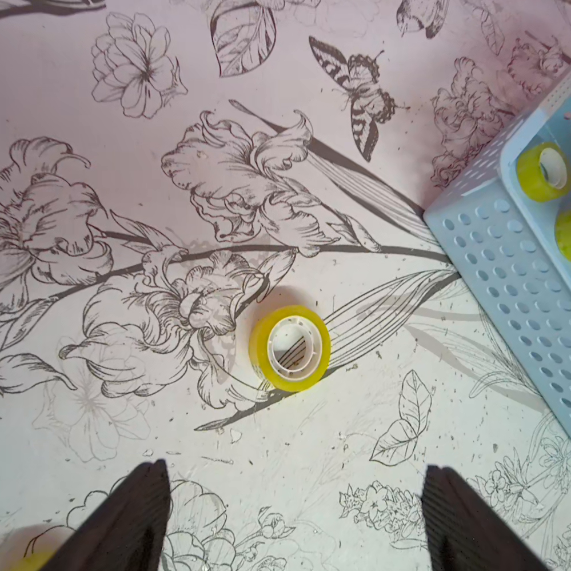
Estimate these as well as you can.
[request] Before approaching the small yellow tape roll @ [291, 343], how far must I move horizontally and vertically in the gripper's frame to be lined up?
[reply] 4 millimetres left, 63 millimetres down
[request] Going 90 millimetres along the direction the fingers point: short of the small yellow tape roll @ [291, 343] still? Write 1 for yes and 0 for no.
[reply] 1
